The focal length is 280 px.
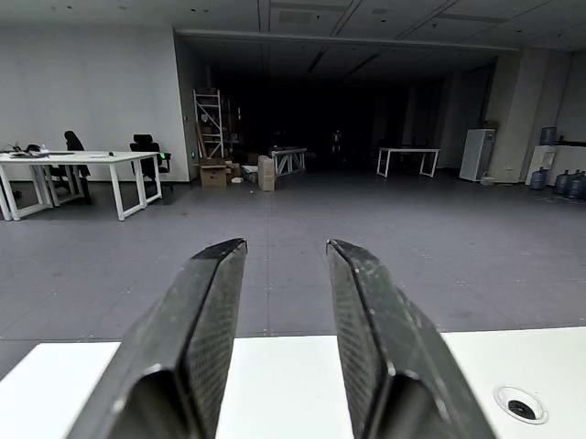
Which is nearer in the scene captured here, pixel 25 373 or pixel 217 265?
pixel 217 265

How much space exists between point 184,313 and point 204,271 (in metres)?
0.013

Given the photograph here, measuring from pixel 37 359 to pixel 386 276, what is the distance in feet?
1.821

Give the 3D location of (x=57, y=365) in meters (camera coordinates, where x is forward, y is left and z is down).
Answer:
(0.399, 0.340, 0.191)

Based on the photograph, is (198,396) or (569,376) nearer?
(198,396)

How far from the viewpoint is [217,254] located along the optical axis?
3.04 inches

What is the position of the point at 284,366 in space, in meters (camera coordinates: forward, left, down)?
(0.407, 0.012, 0.194)

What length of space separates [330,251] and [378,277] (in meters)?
0.025

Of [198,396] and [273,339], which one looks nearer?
[198,396]

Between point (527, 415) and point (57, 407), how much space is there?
586 millimetres

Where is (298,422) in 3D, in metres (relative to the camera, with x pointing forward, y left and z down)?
(0.331, -0.008, 0.225)

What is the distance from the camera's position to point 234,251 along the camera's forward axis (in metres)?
0.083

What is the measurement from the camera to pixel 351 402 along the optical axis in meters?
0.070

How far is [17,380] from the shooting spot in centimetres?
37.0

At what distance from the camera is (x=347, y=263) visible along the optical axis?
75 millimetres

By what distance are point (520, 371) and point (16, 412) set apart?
67.8 centimetres

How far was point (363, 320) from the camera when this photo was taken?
6.2cm

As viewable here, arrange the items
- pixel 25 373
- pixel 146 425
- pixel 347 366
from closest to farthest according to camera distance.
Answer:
pixel 146 425 < pixel 347 366 < pixel 25 373

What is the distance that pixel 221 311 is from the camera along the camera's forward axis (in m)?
0.069

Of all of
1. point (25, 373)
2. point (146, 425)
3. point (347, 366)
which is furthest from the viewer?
point (25, 373)

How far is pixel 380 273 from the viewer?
0.072 m

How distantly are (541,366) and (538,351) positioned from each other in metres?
0.033

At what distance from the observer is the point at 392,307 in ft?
0.205
